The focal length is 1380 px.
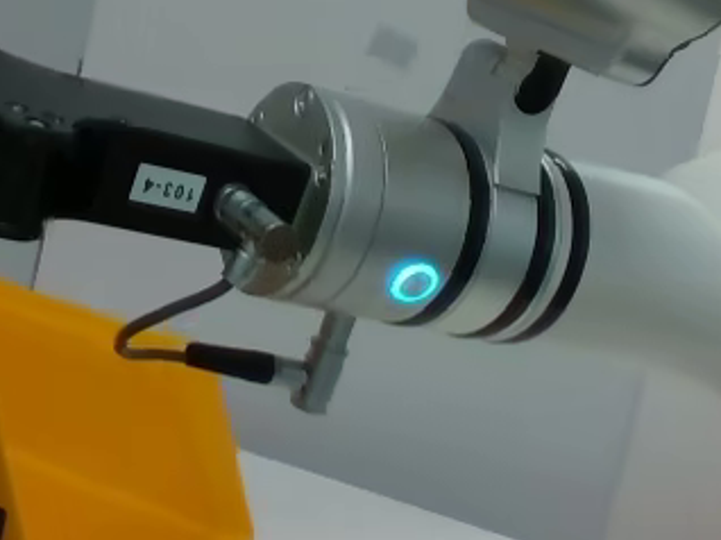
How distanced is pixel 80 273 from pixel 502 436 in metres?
0.29

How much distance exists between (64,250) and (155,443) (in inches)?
16.81

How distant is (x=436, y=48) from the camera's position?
35.01 inches

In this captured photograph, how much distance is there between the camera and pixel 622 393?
908 mm

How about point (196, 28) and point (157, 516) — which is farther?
point (196, 28)

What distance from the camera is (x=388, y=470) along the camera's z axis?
913 millimetres

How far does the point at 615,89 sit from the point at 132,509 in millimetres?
502

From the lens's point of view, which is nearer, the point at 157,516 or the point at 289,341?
the point at 157,516

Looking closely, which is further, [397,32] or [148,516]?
[397,32]

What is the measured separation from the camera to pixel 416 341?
906mm

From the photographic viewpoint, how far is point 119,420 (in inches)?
19.79

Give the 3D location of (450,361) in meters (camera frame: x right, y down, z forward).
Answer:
(0.057, 0.059, 0.907)

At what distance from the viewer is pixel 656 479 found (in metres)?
2.54

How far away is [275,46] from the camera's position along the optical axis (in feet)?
2.92

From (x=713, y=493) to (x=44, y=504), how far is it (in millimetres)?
2171

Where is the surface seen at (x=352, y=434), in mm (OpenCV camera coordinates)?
(-6, 107, 912)

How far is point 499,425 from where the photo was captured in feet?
2.98

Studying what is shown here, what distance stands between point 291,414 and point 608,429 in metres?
0.20

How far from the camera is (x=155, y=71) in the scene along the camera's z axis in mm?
890

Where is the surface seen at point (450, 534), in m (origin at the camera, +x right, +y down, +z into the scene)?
(0.047, 0.143, 0.775)

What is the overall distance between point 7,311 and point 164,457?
0.278 ft
